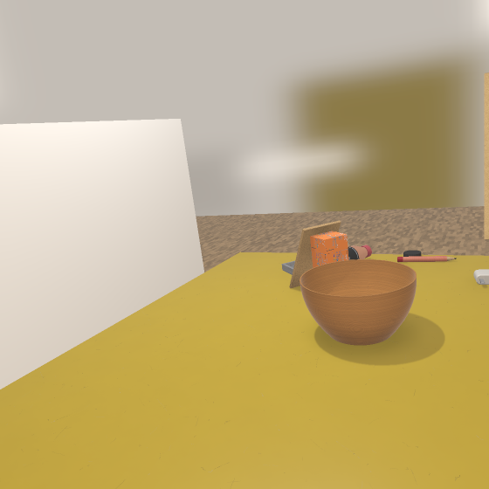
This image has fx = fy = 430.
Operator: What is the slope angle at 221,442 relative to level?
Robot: 0°
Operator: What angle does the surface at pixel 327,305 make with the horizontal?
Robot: 83°
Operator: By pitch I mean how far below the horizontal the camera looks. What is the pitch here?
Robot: 13°
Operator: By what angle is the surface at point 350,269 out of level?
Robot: 83°
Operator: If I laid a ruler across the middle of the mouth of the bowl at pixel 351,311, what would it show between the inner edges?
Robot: 176 mm
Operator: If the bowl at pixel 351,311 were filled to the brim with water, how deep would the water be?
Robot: 91 mm
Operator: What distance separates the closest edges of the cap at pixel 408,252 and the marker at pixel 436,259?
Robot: 11 mm
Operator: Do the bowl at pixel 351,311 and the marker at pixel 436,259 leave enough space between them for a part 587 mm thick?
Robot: No
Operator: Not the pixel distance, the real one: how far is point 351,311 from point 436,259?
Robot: 480 mm
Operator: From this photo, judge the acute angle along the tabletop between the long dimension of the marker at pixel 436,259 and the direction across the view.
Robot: 22°
